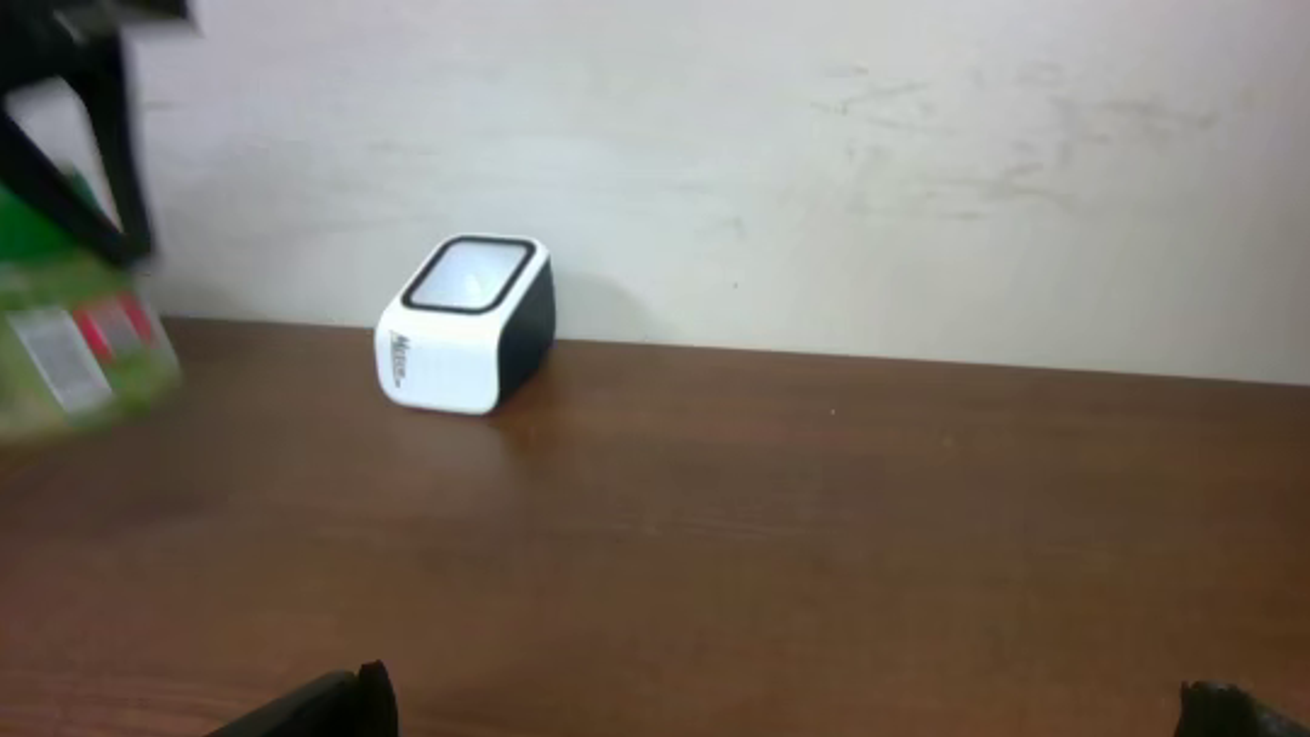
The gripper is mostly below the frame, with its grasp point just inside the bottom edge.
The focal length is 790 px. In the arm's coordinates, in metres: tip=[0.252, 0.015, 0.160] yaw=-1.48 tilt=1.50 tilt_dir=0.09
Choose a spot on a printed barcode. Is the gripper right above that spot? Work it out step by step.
Printed barcode: pixel (47, 328)
Going straight down, the gripper lands: below the picture
Offset right in the picture: about -0.233 m
Offset up in the picture: about 0.172 m
Picture right, in the arm's axes = (cos(yaw), sin(yaw)) = (cos(-1.48), sin(-1.48)) = (0.091, -0.996)
Picture up, in the arm's axes = (-sin(yaw), cos(yaw)) = (0.996, 0.091)
Move = offset right * picture right + offset up * picture up = -0.233 * (0.091, -0.996) + 0.172 * (0.996, 0.091) = (0.150, 0.248) m
Goal = tip + move = (0.252, 0.015) + (0.150, 0.248) = (0.402, 0.263) m
Distance to move = sqrt(0.150^2 + 0.248^2) = 0.290 m
Lined up (within 0.02 m)? 0.290 >= 0.02, so no
